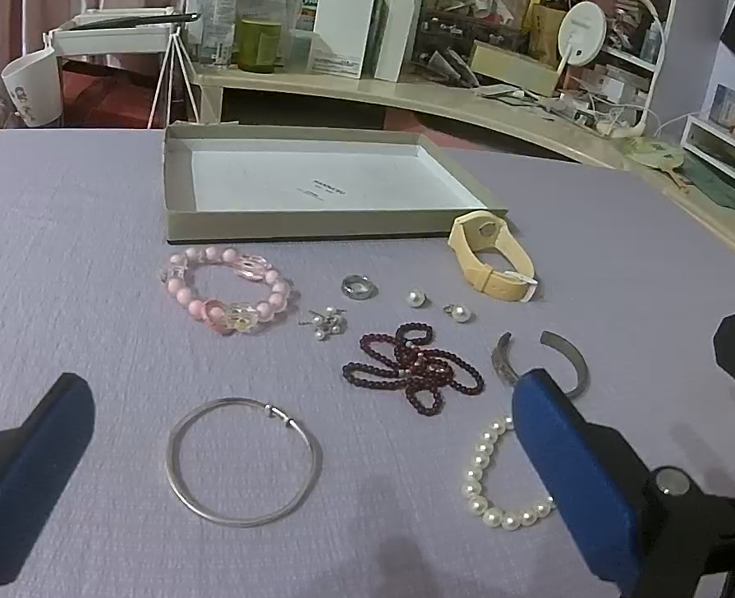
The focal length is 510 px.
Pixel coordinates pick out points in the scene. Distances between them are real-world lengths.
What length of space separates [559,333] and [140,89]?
33.84 inches

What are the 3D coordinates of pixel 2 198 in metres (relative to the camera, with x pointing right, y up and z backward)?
(-0.314, 0.080, -0.346)

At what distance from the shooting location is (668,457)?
26.8cm

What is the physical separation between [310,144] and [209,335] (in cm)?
31.2

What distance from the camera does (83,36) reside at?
0.617 metres

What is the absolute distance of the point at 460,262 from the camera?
404mm

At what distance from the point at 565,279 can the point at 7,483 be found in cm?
42.5

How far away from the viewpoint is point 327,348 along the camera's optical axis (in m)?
0.297

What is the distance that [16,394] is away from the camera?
0.695 feet

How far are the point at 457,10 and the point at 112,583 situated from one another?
1.289 m

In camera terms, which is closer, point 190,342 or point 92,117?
point 190,342

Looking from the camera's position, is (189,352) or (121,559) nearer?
(121,559)

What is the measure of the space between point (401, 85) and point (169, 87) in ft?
1.561

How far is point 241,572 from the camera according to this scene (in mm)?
180

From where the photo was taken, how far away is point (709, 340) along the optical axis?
1.264 ft

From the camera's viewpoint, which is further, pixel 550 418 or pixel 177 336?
pixel 177 336

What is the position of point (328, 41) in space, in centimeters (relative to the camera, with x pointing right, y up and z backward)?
(-6.7, 49.2, -87.9)

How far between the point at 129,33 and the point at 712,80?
1.270 meters

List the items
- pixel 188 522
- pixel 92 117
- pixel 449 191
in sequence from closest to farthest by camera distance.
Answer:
pixel 188 522
pixel 449 191
pixel 92 117

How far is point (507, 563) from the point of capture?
20.4 cm

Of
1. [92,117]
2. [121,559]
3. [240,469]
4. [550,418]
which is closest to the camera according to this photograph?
[550,418]

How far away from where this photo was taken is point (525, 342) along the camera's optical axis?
1.105 feet

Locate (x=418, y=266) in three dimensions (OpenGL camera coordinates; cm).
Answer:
(4.0, 2.5, -38.9)
